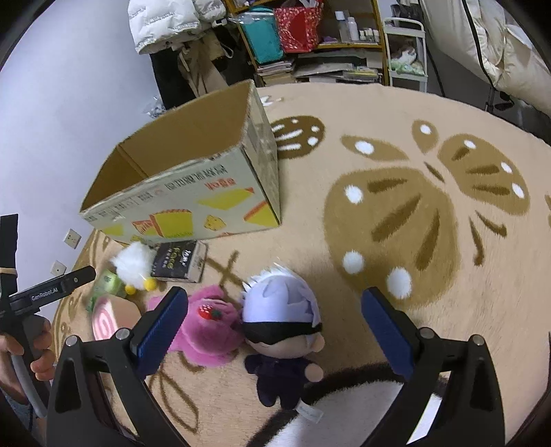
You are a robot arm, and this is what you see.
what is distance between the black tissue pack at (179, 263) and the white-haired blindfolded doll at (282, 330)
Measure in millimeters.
139
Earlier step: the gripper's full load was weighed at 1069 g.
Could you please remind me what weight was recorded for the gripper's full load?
The recorded weight was 1069 g.
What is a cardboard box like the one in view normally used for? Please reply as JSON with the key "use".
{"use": "storing or carrying items"}
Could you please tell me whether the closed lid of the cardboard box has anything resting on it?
The box is actually open.
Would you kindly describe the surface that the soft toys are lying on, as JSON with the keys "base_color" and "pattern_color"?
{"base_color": "beige", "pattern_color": "brown"}
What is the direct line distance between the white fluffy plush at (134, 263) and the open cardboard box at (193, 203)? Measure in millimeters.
112
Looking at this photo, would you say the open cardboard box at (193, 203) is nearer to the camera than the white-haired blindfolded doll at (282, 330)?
no
